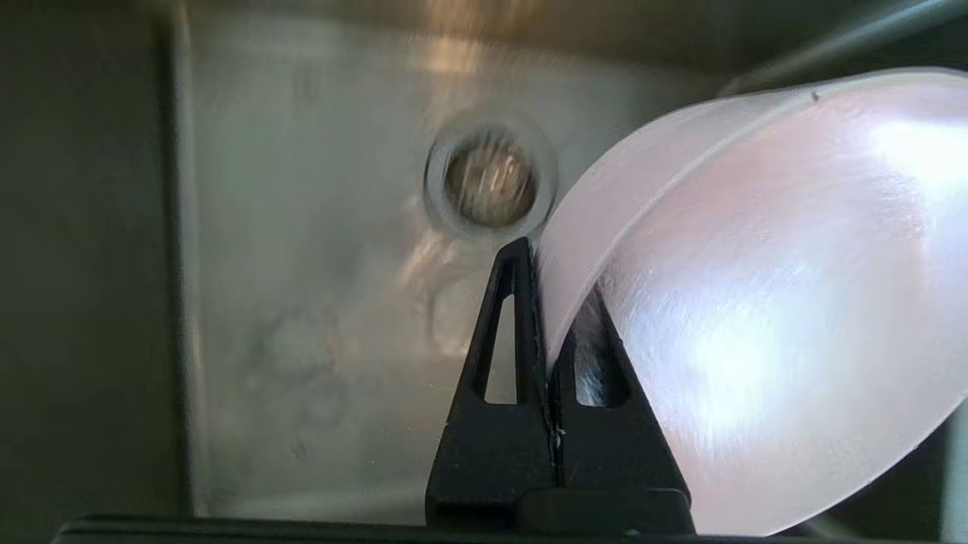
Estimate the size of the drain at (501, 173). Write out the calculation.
Real span ≈ 12.2 cm
Edges: (425, 169), (556, 177)
Apparent span = √((556 - 425)² + (177 - 169)²) = 131 px
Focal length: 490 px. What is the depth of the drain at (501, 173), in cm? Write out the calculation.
Distance = focal length · real span / apparent span = 490 · 12.2 / 131 = 45.6 cm
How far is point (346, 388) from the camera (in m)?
0.411
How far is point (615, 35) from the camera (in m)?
0.391
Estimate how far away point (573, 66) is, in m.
0.439
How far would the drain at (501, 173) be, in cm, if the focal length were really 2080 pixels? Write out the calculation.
Distance = focal length · real span / apparent span = 2080 · 12.2 / 131 = 193.7 cm
